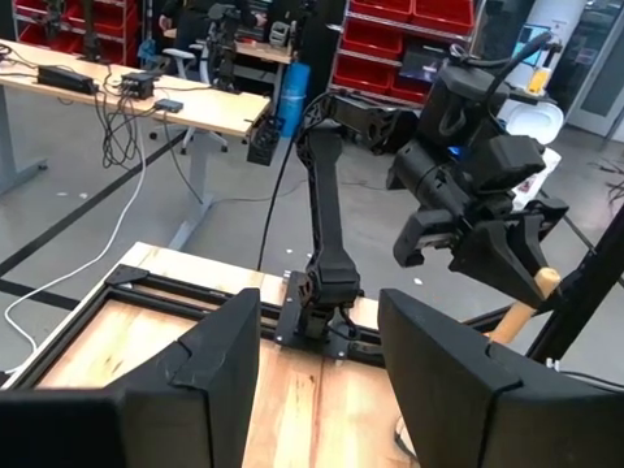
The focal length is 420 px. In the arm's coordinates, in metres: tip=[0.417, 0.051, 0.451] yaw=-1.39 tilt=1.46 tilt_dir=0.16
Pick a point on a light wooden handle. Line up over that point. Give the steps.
Light wooden handle: pixel (547, 278)
Spot straight below the gripper: below the image
Gap right in the image ≈ 0.216 m
Gap up in the image ≈ 0.195 m
Image right, in the arm's axes = (cos(yaw), sin(yaw)) = (cos(-1.39), sin(-1.39)) = (0.180, -0.984)
Image up, in the arm's axes = (-sin(yaw), cos(yaw)) = (0.984, 0.180)
Move = gap right · image right + gap up · image up = 0.216 · (0.180, -0.984) + 0.195 · (0.984, 0.180) = (0.231, -0.177) m
Goal = tip + move = (0.417, 0.051) + (0.231, -0.177) = (0.648, -0.126) m
Length of the move = √(0.231² + (-0.177)²) = 0.291 m
Lined up to begin with (within 0.02 m)? 0.291 ≥ 0.02, so no
